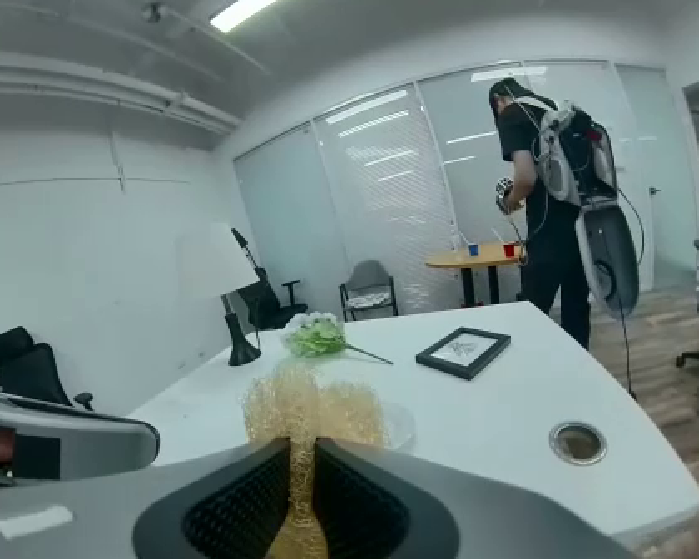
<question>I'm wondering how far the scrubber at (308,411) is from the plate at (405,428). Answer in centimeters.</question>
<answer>23.4 centimeters</answer>
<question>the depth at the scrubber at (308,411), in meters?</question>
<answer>0.104 meters</answer>
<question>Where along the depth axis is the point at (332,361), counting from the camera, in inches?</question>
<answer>20.1 inches</answer>
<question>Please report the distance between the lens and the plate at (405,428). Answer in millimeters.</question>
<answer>281 millimeters</answer>
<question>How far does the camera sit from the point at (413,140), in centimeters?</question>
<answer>225.4 centimeters</answer>
